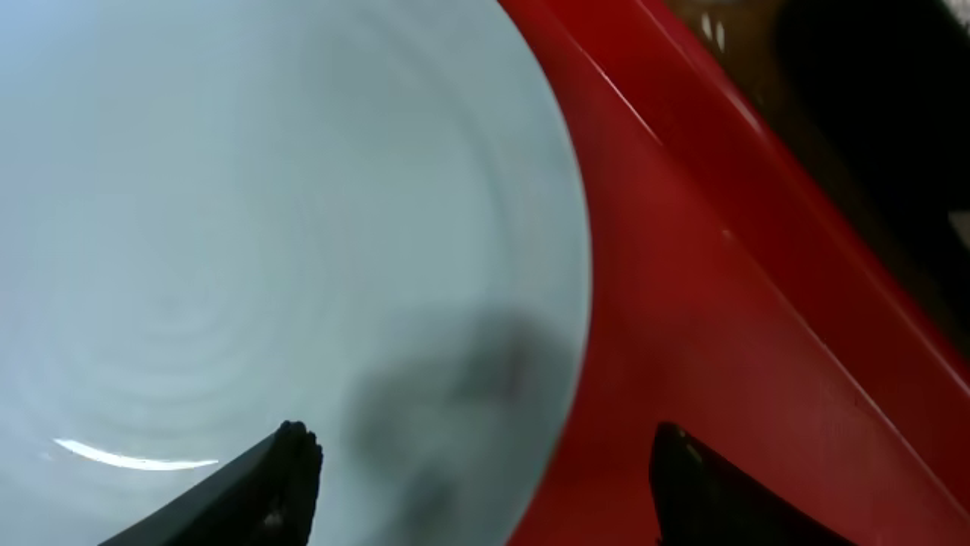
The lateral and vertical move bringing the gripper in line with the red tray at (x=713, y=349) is 56 mm right and 3 mm up.
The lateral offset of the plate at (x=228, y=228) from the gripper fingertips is 58 mm left.
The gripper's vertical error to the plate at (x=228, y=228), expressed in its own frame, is 32 mm up.
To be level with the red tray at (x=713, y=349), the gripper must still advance 29 mm.
